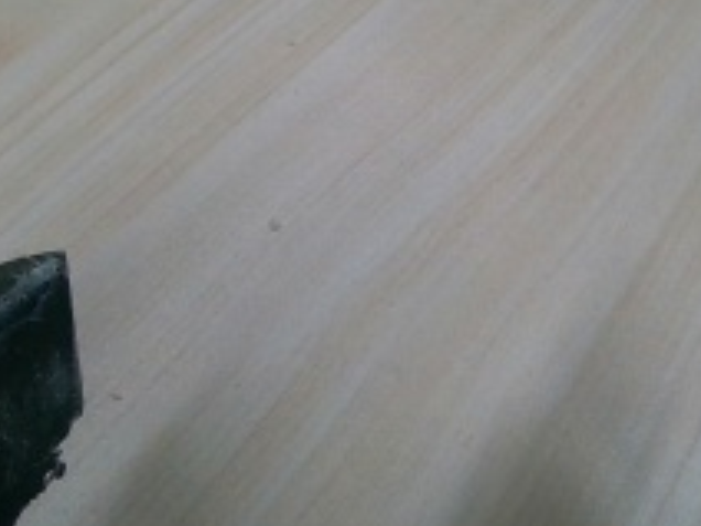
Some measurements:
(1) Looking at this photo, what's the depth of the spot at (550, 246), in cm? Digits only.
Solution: 14.3
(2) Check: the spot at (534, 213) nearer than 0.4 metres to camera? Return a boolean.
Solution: True
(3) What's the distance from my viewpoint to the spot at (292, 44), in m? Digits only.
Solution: 0.163
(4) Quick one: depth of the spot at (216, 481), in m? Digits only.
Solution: 0.117
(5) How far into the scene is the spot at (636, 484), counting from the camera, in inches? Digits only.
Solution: 4.8
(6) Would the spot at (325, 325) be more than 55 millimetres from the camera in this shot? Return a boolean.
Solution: True
